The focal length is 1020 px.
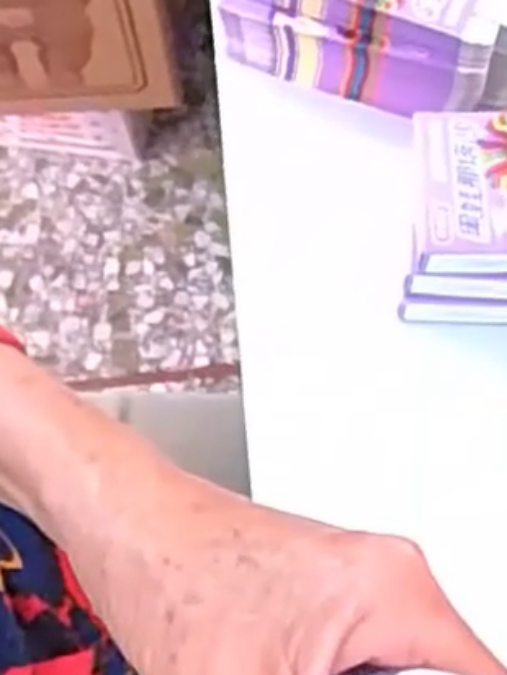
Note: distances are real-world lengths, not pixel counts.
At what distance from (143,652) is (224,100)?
36.4 cm

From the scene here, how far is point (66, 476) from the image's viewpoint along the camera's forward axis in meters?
0.27

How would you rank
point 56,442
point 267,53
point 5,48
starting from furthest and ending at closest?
1. point 5,48
2. point 267,53
3. point 56,442

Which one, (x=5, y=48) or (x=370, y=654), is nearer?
(x=370, y=654)

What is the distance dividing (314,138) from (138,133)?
0.78 metres

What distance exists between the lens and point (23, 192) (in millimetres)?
1263

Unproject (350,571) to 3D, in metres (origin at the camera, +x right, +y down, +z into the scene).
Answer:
(0.023, 0.056, 0.243)

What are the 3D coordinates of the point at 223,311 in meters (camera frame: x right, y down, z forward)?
(-0.034, -0.030, 1.182)

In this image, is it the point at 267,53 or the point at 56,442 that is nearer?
the point at 56,442

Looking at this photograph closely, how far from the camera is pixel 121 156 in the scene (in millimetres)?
1239

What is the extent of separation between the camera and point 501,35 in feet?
1.51

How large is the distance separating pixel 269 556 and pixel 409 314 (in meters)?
0.22

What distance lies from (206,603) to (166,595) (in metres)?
0.01

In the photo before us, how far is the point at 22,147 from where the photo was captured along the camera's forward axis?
1.25 m

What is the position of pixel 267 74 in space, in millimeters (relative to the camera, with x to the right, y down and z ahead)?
(8, -134, 522)

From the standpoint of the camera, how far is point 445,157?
0.42 meters

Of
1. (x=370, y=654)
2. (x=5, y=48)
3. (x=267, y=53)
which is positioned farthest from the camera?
(x=5, y=48)

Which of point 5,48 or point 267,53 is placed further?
point 5,48

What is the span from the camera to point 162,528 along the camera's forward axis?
0.25 meters

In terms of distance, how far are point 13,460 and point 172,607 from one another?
0.07m

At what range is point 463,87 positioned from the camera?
0.48 meters

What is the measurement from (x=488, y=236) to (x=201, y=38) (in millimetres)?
961

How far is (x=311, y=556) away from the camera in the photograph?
248 millimetres
